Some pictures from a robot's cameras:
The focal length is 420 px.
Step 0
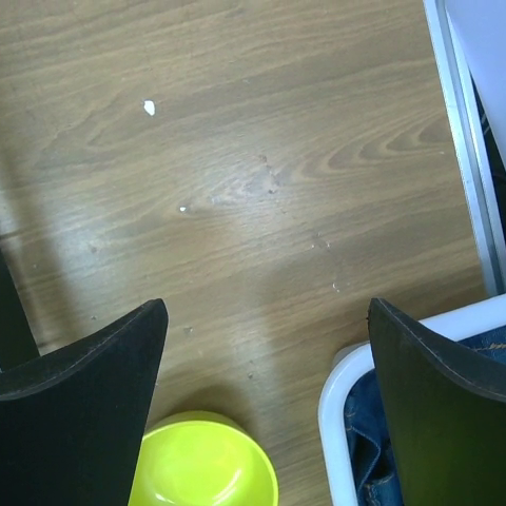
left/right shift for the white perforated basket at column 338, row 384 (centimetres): right: 4
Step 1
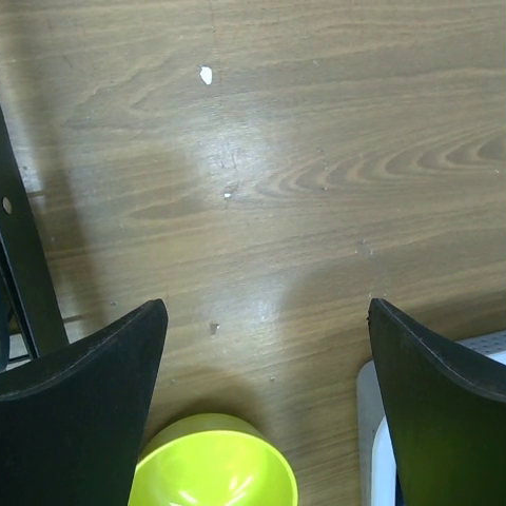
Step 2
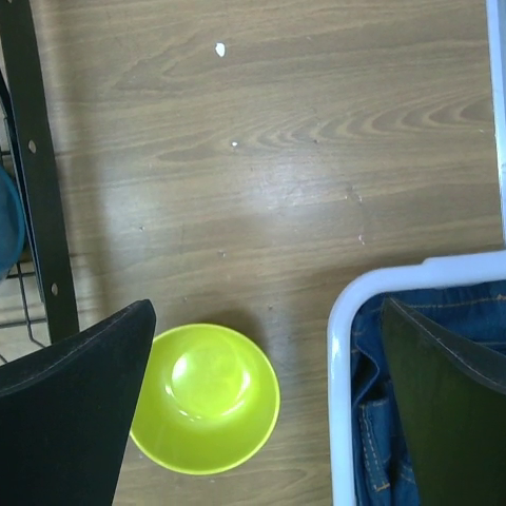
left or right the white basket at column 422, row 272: right
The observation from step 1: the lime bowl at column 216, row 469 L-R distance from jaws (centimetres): left: 4
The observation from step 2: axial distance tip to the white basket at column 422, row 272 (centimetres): 7
